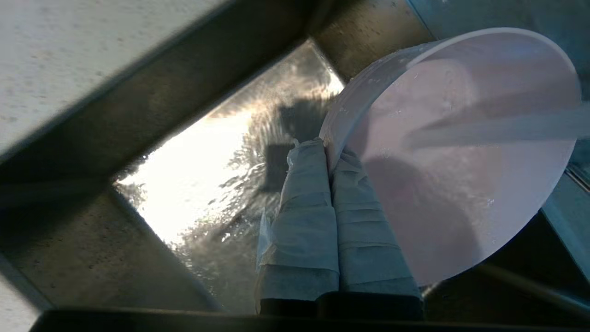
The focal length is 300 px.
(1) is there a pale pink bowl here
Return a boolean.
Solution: True
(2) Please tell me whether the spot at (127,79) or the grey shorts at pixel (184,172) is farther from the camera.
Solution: Can't see any grey shorts.
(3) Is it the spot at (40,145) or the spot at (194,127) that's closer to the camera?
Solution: spot at (40,145)
